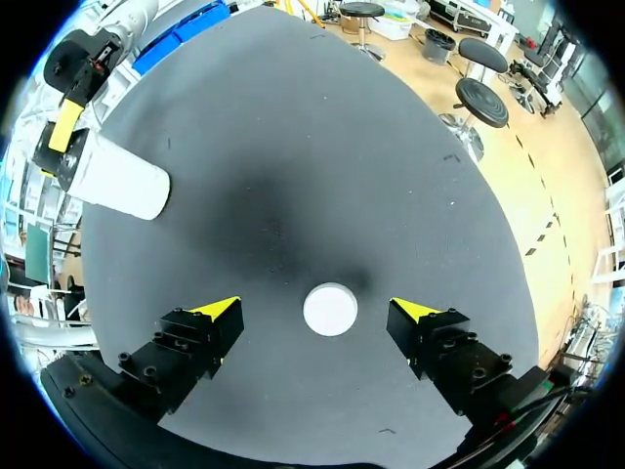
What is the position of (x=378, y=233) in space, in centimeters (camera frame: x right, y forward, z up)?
(4.8, 15.7, -0.1)

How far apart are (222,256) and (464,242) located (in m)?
0.215

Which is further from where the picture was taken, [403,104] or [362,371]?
[403,104]

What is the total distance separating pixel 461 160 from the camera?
6.18 inches

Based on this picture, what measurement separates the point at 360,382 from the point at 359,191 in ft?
0.527

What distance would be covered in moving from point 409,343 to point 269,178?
0.166 metres

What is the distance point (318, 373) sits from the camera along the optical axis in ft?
0.460

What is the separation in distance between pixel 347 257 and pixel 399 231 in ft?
0.155

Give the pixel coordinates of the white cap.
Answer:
[330,309]

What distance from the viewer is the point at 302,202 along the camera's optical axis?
0.170 meters

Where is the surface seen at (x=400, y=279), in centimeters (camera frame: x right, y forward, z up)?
(6.5, 14.7, -3.8)

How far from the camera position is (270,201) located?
0.174m

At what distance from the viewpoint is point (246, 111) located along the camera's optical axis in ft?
0.661

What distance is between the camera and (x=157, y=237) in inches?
7.37

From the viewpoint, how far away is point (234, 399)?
0.142 m

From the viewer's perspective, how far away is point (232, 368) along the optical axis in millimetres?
149

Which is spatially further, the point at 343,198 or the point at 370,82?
the point at 370,82

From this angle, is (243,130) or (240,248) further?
(243,130)
